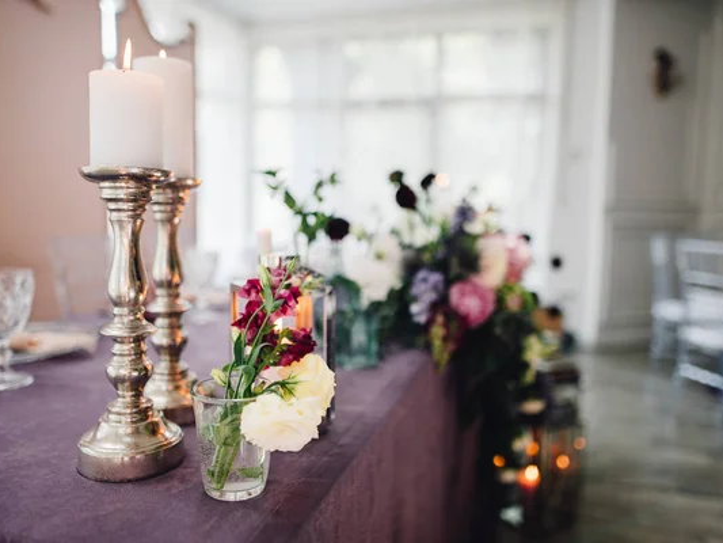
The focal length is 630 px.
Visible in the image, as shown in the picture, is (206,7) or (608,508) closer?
(608,508)

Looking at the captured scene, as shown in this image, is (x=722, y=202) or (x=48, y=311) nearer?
(x=48, y=311)

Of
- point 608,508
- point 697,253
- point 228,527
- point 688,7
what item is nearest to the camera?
point 228,527

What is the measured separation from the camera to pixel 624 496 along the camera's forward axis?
2.24m

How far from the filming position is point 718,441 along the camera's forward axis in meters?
2.82

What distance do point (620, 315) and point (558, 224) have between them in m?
0.88

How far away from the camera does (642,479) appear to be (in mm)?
2385

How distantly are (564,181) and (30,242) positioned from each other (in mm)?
3916

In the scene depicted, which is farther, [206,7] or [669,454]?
[206,7]

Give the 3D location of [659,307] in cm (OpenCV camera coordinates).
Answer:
(187, 23, 396)

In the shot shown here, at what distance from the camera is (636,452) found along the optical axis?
267 cm

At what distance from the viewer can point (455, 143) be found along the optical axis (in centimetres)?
538

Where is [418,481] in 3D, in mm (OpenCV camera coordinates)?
(96, 352, 1058)

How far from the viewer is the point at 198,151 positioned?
5.24 meters

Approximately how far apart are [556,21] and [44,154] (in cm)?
396

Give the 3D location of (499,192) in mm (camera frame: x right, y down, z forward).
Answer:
(1166, -669, 5319)

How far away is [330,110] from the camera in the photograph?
5.57 m

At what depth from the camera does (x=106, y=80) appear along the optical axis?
58cm

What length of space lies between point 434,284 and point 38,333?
0.80m

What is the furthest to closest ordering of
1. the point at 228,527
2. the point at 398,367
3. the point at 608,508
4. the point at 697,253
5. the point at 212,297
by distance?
the point at 697,253 → the point at 608,508 → the point at 212,297 → the point at 398,367 → the point at 228,527

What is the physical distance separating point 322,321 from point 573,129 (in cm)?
477

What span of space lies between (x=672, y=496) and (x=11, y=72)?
3.21 metres

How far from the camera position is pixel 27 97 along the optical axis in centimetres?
289
